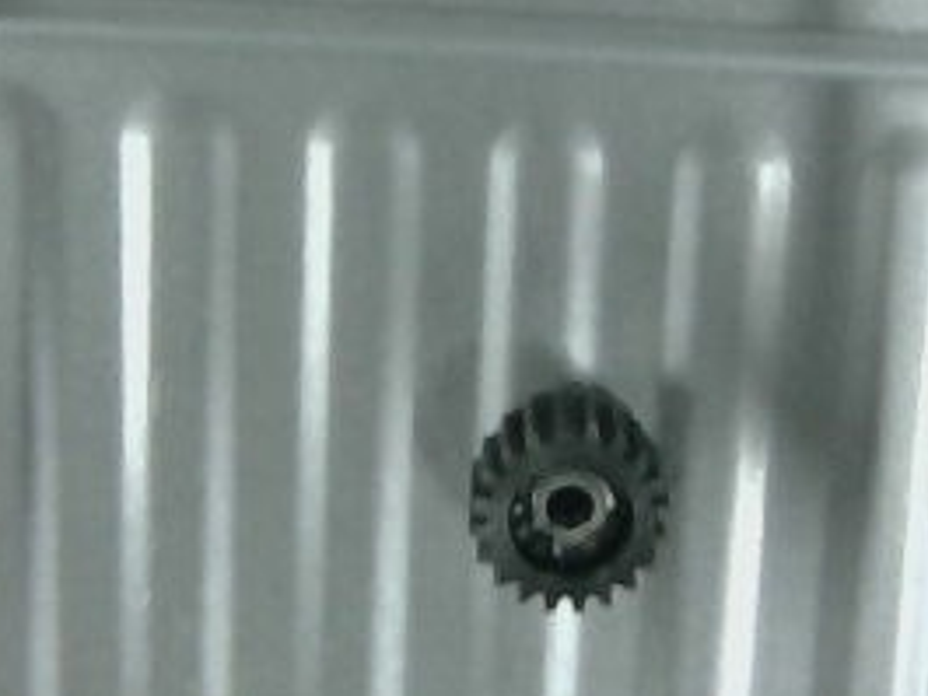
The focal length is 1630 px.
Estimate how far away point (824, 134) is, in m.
0.177
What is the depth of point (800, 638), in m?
0.187
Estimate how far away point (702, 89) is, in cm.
17.7
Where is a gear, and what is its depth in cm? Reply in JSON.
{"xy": [565, 484], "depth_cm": 17.6}
